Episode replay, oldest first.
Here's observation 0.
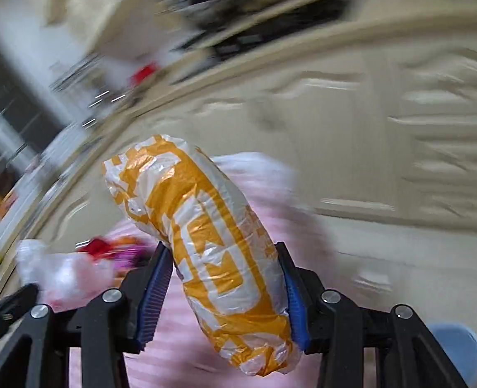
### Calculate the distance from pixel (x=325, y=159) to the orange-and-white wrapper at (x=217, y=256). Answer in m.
0.811

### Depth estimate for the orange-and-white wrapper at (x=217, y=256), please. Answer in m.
0.093

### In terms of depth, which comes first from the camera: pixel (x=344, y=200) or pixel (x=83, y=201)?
pixel (x=344, y=200)

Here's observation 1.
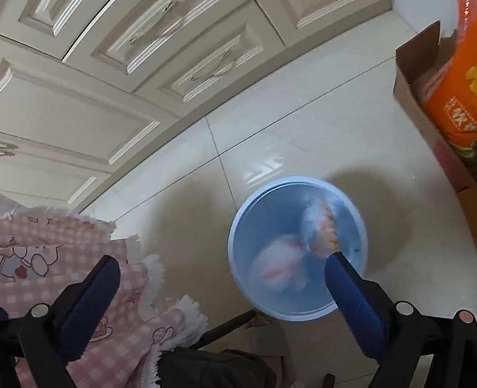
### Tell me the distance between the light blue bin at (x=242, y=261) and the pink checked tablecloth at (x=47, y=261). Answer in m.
0.346

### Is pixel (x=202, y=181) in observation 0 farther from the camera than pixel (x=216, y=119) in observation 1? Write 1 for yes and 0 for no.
0

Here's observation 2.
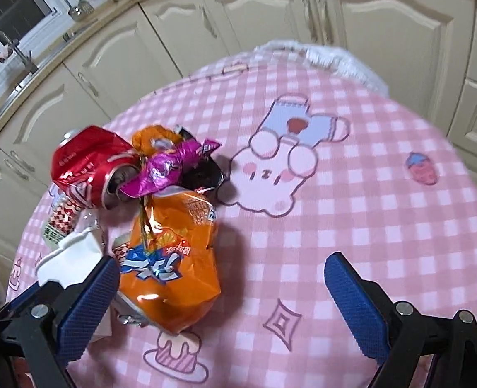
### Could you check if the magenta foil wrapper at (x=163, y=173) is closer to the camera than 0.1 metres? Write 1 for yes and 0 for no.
0

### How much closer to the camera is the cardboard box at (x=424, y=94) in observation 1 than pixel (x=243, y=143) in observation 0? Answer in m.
0.559

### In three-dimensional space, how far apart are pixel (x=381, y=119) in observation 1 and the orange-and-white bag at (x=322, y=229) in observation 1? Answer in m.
0.346

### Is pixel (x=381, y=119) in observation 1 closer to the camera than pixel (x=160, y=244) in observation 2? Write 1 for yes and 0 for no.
0

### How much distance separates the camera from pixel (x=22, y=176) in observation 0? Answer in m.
1.318

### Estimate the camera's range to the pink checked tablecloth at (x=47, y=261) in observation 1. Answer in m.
0.298

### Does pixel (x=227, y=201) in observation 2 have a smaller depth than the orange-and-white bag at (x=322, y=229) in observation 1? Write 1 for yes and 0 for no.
1

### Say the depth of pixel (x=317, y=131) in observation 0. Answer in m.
0.747

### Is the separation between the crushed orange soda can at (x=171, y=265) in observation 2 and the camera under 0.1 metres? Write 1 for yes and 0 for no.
0

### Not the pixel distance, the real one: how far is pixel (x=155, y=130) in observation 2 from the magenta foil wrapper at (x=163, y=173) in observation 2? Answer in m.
0.064

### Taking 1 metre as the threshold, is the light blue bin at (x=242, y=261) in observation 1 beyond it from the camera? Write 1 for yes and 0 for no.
0

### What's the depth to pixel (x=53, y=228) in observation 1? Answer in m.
0.404

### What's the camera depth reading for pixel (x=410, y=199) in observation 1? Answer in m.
0.551

